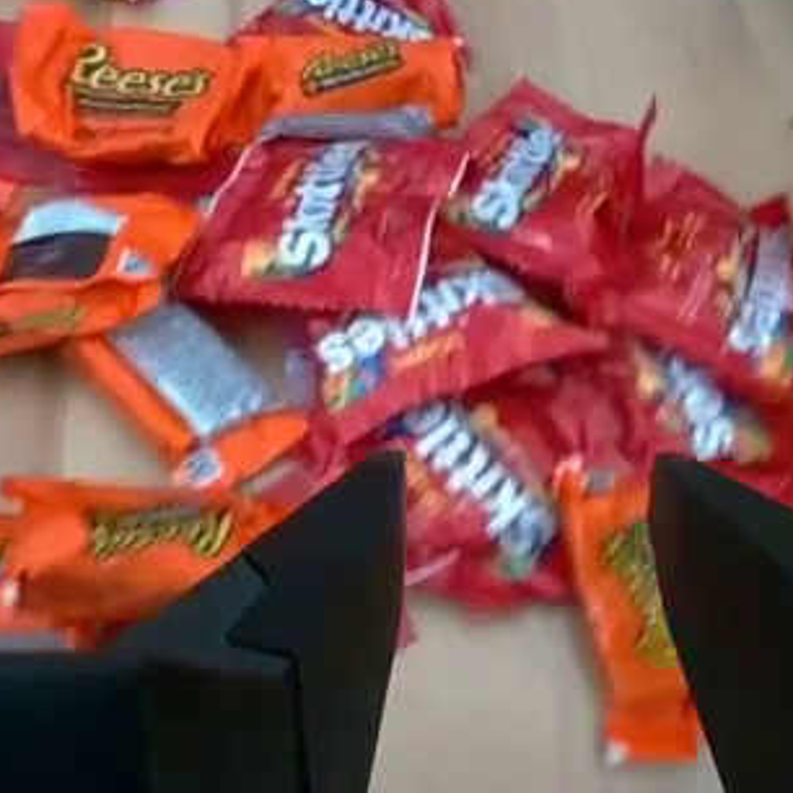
Quick check: the reddish packet near [312, 244] wider than 30 mm? Yes
Work out how far the reddish packet near [312, 244] is from the camera's viewpoint. Use millimeters. 226
